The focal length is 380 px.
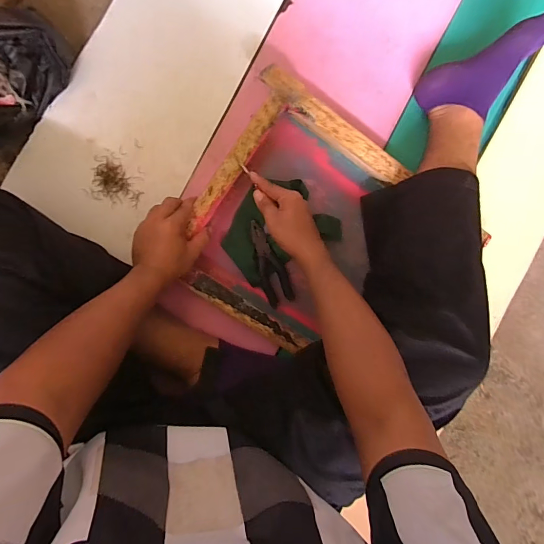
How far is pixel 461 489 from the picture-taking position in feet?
1.135

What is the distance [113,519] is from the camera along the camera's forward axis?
280 millimetres

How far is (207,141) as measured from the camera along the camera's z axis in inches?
24.88

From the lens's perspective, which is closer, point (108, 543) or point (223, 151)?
point (108, 543)

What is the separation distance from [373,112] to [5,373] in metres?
0.672

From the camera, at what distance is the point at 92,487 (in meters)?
0.302

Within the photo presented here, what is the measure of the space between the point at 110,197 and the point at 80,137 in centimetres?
10.1

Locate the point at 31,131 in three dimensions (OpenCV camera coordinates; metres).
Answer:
(-0.375, -0.219, 0.588)

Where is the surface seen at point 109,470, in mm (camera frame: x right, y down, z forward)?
(-141, 172, 328)

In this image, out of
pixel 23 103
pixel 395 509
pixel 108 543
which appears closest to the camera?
pixel 108 543

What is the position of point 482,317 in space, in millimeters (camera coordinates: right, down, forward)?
(291, 62, 522)

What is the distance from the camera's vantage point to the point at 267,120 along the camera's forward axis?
2.011 ft

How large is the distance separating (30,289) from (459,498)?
492 millimetres

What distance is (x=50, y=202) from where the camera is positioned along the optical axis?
0.587 meters

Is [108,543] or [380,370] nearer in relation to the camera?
[108,543]

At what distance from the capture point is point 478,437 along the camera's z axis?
0.737 meters

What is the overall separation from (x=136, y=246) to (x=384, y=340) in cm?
38.3

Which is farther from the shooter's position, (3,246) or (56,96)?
(56,96)

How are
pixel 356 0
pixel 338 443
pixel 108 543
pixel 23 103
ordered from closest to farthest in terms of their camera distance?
pixel 108 543 < pixel 338 443 < pixel 23 103 < pixel 356 0

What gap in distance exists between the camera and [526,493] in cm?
74.0

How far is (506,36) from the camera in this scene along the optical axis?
623 mm

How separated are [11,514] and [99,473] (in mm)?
83

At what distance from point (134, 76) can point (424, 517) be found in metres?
0.680
